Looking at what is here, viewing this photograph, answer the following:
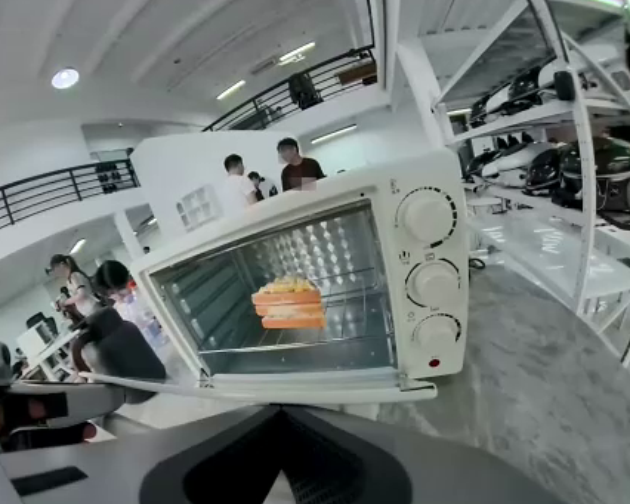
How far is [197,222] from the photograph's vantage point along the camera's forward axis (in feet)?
11.888

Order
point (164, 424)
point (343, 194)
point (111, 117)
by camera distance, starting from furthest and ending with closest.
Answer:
point (111, 117), point (164, 424), point (343, 194)

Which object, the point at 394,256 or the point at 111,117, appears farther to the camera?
the point at 111,117

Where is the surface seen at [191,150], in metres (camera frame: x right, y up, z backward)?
(-2.073, 1.857, -3.428)

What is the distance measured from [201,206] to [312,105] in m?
3.161

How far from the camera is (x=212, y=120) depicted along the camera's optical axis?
5.199 metres

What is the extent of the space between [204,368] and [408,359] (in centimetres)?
32.4

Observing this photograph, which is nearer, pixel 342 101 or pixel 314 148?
pixel 342 101

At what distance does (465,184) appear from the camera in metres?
1.818

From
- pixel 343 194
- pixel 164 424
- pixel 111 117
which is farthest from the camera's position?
pixel 111 117

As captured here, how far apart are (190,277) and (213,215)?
11.732ft

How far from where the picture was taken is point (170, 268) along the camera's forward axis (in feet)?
0.995

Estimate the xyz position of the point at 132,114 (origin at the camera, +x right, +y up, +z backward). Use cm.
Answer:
(-393.7, 334.2, -375.6)

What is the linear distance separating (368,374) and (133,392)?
18.65 inches

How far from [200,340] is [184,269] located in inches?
5.05

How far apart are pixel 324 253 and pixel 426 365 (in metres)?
0.295

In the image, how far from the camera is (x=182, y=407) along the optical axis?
0.299 metres

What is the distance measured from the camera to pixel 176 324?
295mm

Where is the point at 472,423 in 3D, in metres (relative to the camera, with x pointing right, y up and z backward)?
(0.183, -0.177, -0.176)

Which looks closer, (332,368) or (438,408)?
(438,408)

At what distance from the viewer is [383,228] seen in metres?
0.200

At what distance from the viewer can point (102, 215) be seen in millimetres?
3209

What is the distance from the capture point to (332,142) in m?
4.912
